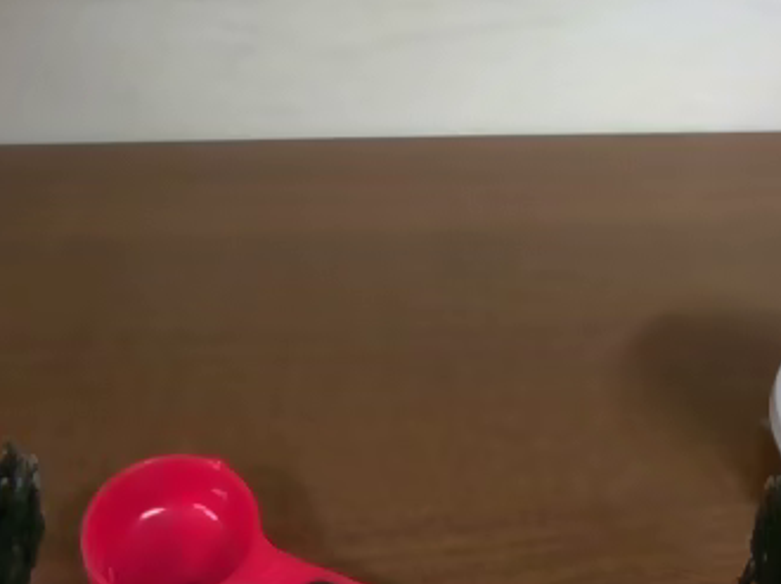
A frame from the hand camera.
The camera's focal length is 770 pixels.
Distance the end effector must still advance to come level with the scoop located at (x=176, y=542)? Approx. 13.0 cm.
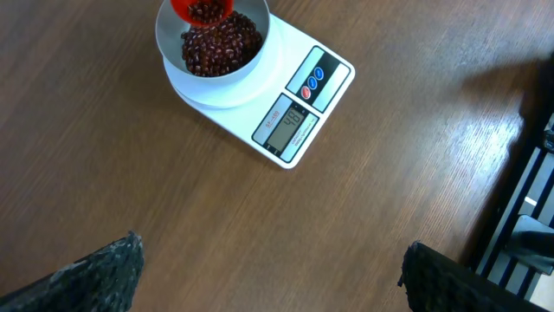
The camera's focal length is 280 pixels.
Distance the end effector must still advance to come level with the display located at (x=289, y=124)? Approx. 24.9 cm.
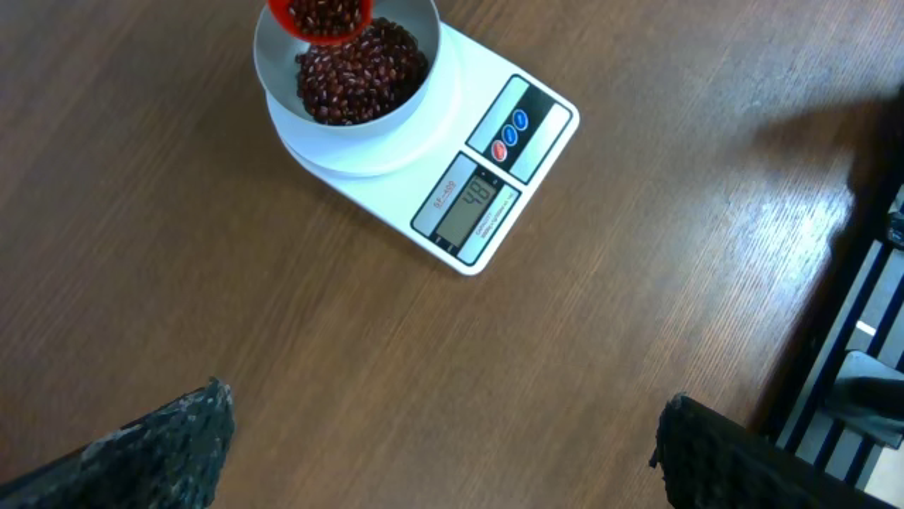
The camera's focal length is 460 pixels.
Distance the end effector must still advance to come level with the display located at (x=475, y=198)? Approx. 25.1 cm.
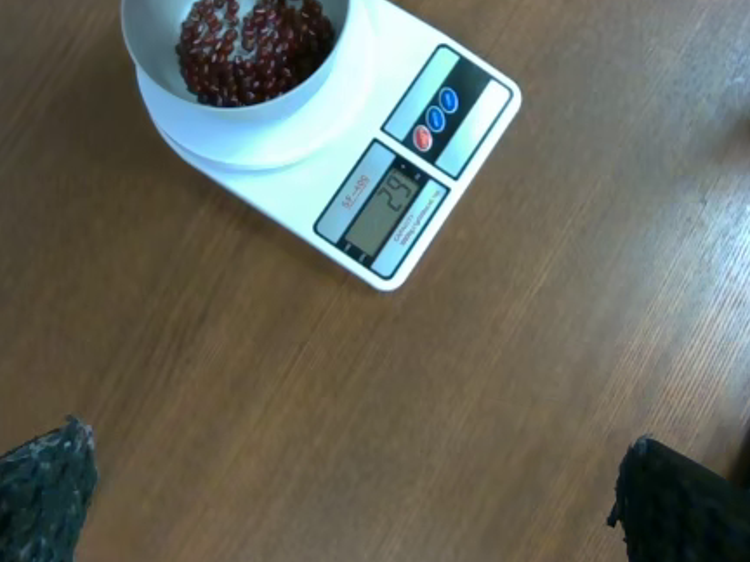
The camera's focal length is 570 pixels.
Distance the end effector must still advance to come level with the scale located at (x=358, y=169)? Approx. 25.6 cm.
